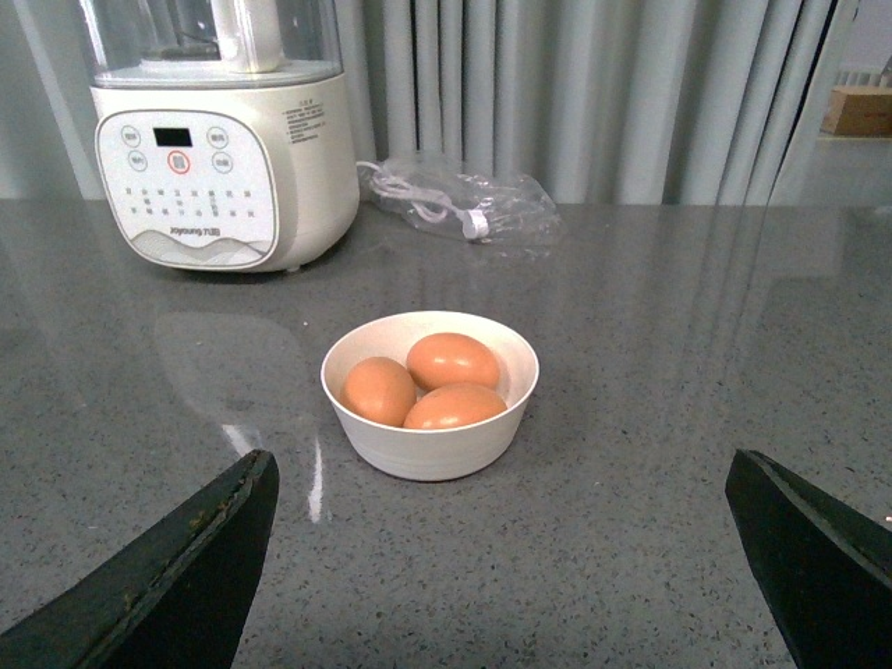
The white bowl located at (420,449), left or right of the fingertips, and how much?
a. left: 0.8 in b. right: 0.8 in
a.
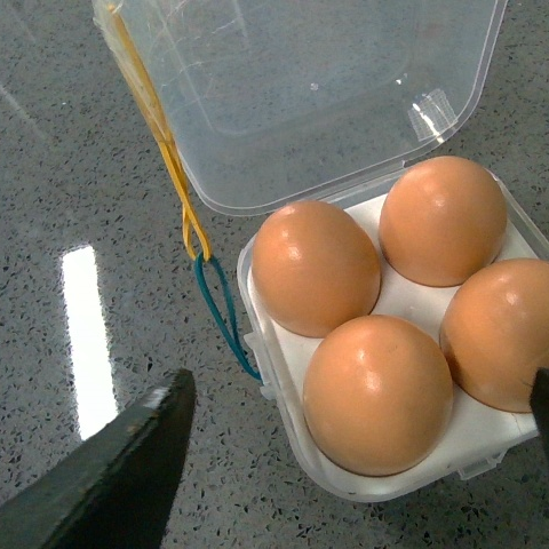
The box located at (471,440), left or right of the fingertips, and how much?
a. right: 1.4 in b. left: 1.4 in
a.
